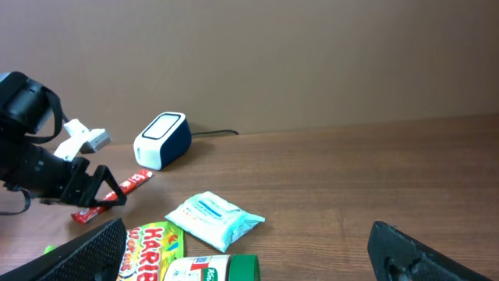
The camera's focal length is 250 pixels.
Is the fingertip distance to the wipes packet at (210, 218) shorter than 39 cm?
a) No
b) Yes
b)
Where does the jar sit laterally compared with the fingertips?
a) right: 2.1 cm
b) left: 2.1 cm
b)
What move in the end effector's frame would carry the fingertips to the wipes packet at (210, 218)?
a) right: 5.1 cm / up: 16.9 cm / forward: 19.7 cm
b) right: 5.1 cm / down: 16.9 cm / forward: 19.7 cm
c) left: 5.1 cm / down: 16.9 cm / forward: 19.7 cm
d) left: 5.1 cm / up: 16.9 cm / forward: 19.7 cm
c)
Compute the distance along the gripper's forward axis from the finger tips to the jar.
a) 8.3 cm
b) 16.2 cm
a)
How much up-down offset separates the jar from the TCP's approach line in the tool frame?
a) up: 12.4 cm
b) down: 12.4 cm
b)
